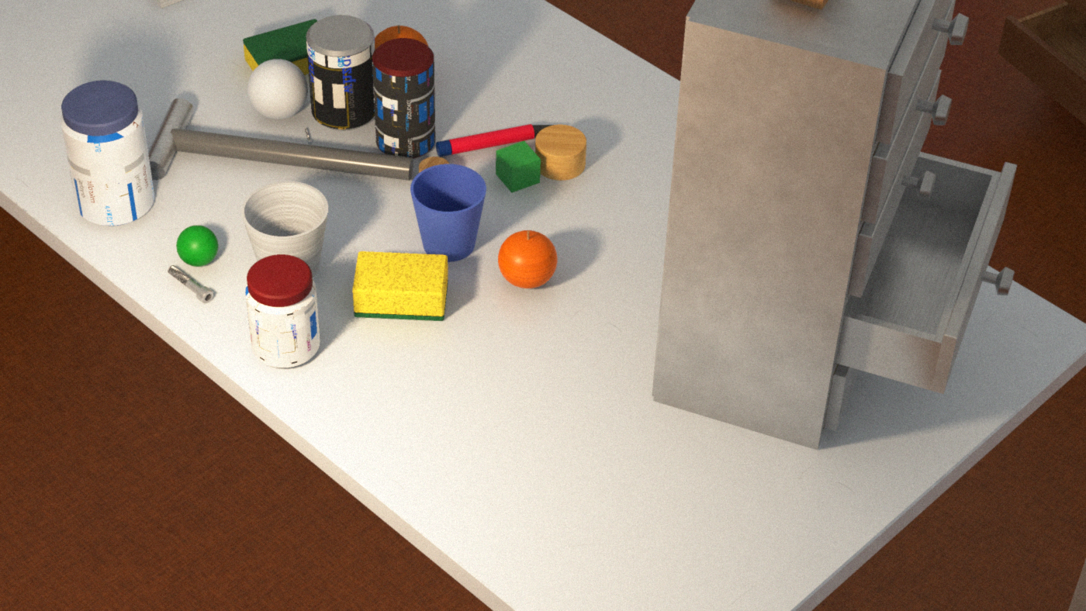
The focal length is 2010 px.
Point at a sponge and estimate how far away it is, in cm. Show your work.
Position in the image: (400, 286)
Endpoints: (354, 284), (447, 288)
Apparent size = √((447 − 354)² + (288 − 284)²) = 93 px
Physical size ≈ 9.3 cm
Distance = focal length × physical size / apparent size = 2010 × 9.3 / 93 = 201.0 cm
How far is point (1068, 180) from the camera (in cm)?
331.1
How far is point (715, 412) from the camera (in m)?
1.93
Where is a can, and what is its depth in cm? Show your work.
Position in the image: (341, 71)
Endpoints: (340, 15), (340, 129)
Apparent size = 129 − 15 = 114 px
Physical size ≈ 12.6 cm
Distance = focal length × physical size / apparent size = 2010 × 12.6 / 114 = 222.2 cm
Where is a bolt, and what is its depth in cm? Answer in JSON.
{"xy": [191, 284], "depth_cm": 203.8}
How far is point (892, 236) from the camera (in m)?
1.98
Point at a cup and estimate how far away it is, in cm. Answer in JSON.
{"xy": [286, 221], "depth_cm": 208.0}
